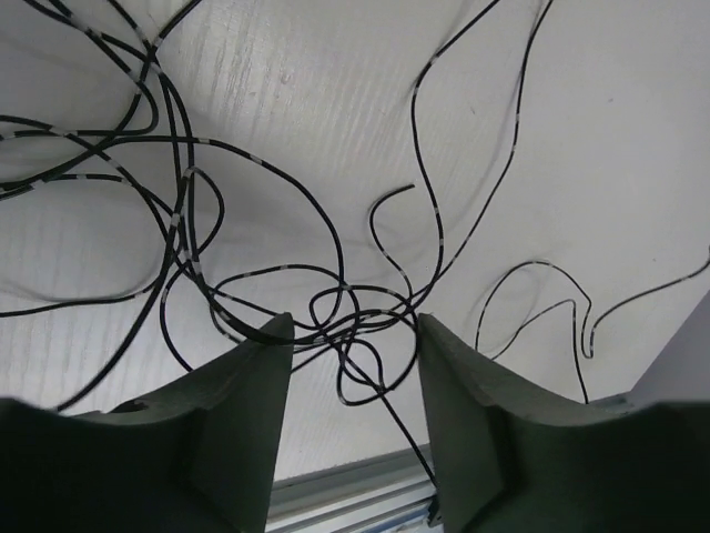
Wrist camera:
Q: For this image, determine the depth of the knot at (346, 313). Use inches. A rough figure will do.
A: 8
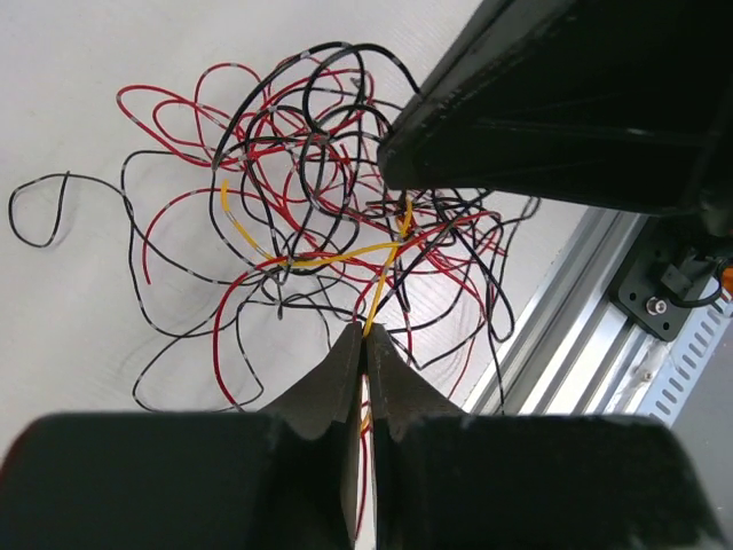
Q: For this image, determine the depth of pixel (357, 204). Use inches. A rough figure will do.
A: 11
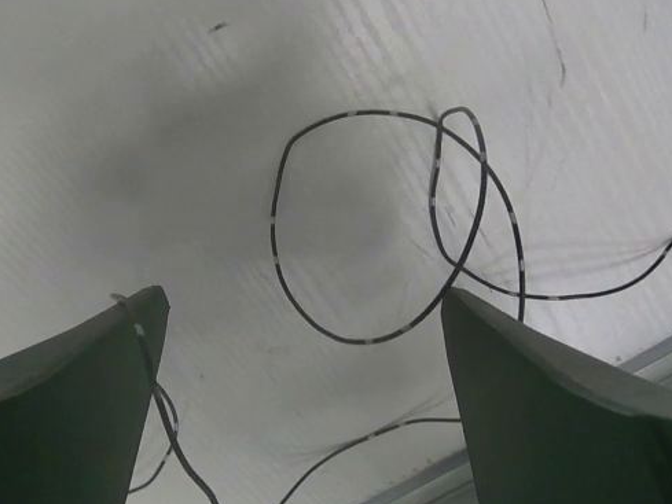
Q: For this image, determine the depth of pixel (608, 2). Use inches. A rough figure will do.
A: 7
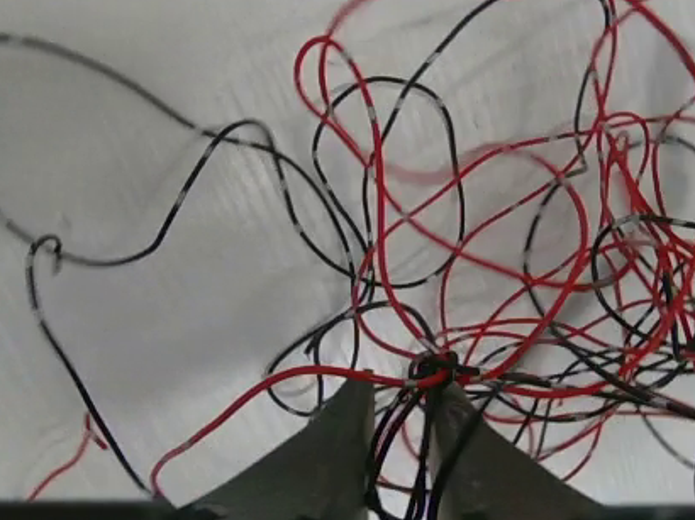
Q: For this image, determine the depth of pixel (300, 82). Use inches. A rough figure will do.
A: 8
